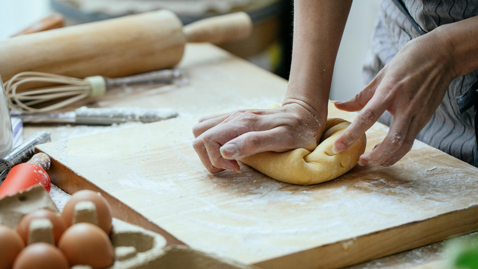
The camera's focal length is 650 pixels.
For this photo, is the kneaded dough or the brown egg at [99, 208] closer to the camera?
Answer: The brown egg.
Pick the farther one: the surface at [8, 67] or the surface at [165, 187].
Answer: The surface at [8, 67].
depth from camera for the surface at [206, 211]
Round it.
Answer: About 68 centimeters.
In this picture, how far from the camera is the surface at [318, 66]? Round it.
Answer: About 78 centimeters.
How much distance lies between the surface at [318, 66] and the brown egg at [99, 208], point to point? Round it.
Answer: About 33 centimeters.
